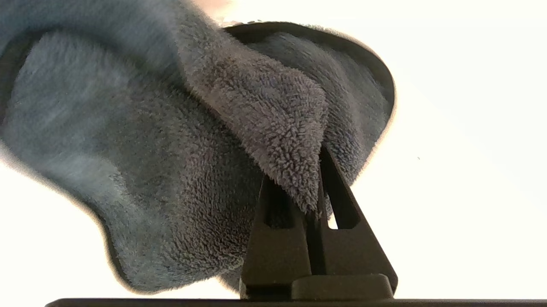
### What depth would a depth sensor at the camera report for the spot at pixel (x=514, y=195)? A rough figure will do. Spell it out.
eighteen centimetres

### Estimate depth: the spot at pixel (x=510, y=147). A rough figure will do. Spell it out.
seventeen centimetres

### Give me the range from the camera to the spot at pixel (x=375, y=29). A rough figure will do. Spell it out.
sixteen centimetres

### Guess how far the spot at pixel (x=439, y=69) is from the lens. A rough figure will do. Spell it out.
sixteen centimetres

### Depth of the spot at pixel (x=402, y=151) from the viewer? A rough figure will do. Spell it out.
eighteen centimetres

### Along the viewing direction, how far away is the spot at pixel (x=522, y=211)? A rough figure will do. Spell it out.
eighteen centimetres

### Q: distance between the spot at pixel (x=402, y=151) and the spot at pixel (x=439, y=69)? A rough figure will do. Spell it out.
five centimetres

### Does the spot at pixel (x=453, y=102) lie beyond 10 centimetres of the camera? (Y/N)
Y

